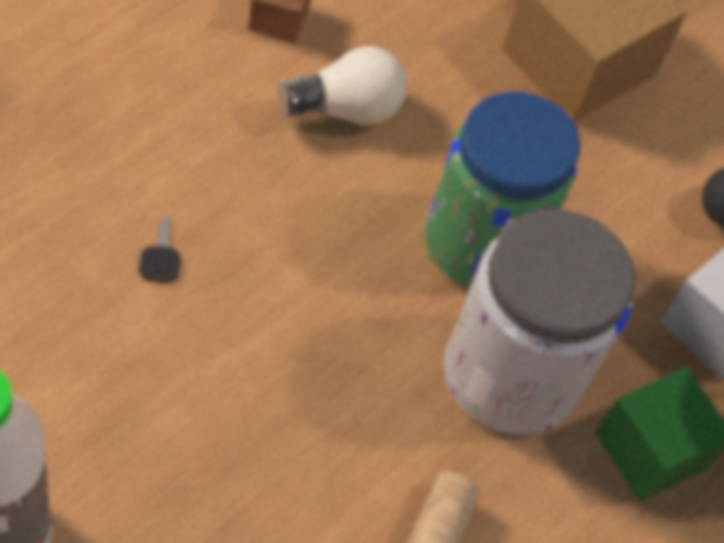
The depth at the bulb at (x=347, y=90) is 38.4 inches.
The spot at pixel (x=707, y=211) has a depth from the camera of 38.9 inches.
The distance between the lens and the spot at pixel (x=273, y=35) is 40.7 inches.
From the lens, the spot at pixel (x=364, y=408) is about 35.8 inches away.
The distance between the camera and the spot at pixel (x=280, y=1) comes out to 39.7 inches.
